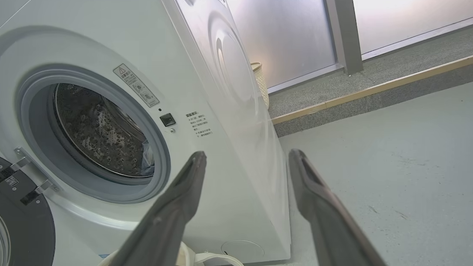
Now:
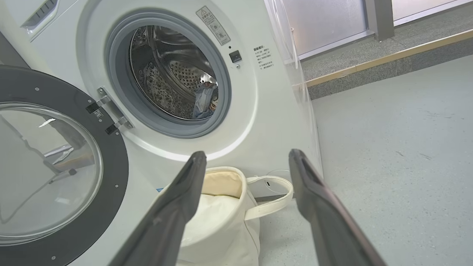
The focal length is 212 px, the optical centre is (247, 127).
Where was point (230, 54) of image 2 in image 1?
[161, 117]
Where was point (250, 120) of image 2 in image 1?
hidden
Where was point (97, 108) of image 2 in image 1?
[12, 173]
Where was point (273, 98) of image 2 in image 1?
[218, 167]
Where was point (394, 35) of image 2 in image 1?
[363, 69]
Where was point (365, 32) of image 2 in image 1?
[334, 66]
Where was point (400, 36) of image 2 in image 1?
[369, 70]
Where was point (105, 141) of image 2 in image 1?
[16, 214]
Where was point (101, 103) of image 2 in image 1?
[17, 167]
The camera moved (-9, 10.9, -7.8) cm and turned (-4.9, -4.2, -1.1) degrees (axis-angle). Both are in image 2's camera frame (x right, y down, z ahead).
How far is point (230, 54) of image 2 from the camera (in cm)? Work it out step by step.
Same point in image 1: (161, 117)
Lens distortion: small
With the camera's turn undone = (161, 117) rotated by (4.9, 4.2, 1.1) degrees = (178, 98)
Parallax in x = 178 - 230 = -52 px
Pixels from centre = 178 - 247 = -69 px
Depth = (focal length * move right - pixels from centre * move ahead) / parallax = (212 * (-9) - (-69) * (-7.8)) / (-52) = (-1908 - 538.2) / (-52) = -2446.2 / (-52) = 47.0 cm
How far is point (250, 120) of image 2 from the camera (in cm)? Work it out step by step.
Same point in image 1: hidden, so can't triangulate
Estimated depth ~ 55.9 cm
